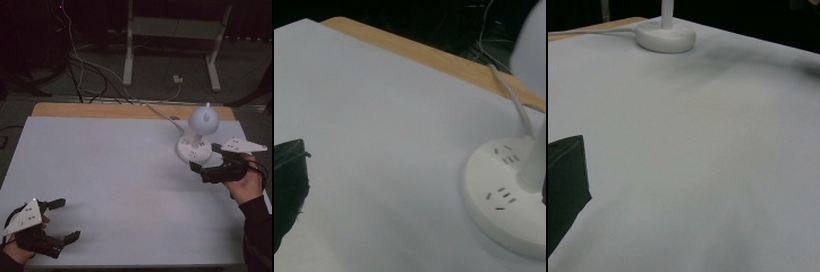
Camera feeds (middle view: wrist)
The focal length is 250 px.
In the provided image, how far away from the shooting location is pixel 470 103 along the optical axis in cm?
35.6

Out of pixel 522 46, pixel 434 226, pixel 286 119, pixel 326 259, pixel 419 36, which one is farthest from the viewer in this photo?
pixel 419 36

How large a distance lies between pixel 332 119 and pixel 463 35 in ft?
4.910

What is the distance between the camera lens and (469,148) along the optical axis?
295 mm

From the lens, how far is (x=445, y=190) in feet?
0.836

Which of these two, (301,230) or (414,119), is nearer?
(301,230)

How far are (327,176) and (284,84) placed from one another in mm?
212

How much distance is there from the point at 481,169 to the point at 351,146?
15.3 centimetres

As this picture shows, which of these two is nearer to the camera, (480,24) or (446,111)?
(446,111)

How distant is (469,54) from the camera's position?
171.5 centimetres

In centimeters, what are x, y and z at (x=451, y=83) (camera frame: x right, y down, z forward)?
(6.5, -8.3, 39.1)

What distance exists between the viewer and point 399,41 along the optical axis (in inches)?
21.13

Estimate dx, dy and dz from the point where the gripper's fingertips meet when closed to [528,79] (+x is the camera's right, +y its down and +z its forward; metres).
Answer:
(0.068, -0.040, 0.039)

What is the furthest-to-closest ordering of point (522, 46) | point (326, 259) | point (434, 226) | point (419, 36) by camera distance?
point (419, 36) → point (434, 226) → point (326, 259) → point (522, 46)

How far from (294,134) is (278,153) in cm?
26.1

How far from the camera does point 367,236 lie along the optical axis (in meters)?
0.221

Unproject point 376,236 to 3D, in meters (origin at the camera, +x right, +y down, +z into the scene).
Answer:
(-0.030, 0.091, 0.221)

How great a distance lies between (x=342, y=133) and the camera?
31.3cm

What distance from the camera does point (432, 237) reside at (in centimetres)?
22.1

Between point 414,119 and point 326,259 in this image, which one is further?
point 414,119

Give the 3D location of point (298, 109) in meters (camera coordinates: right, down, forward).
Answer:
(-0.161, -0.038, 0.347)

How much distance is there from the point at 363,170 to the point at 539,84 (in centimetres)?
19.2

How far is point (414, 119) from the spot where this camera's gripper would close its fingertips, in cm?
22.1

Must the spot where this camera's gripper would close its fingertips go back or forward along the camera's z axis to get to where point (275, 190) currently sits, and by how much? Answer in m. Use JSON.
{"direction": "back", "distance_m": 0.046}

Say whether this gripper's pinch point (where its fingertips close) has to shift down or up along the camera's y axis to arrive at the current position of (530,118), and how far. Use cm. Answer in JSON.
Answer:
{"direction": "up", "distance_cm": 3.0}

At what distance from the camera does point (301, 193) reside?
80mm

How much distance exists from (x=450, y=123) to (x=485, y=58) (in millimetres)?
1534
